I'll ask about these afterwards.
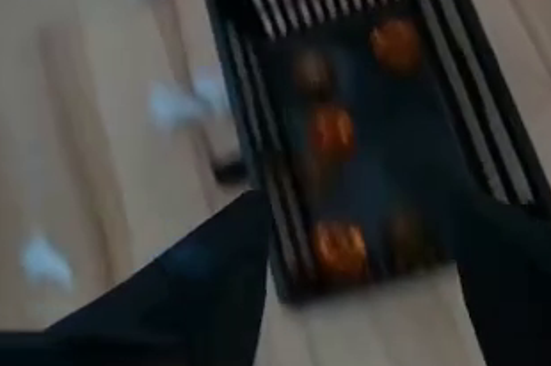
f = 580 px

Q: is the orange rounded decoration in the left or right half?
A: Right
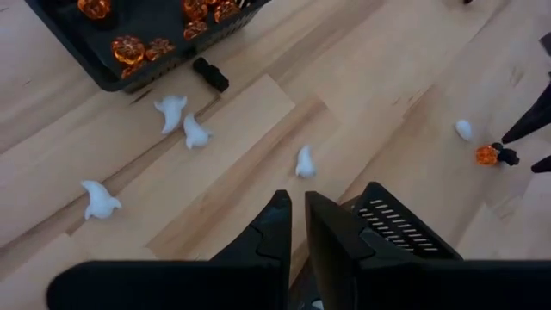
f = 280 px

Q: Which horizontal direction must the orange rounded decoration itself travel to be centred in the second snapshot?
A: Right
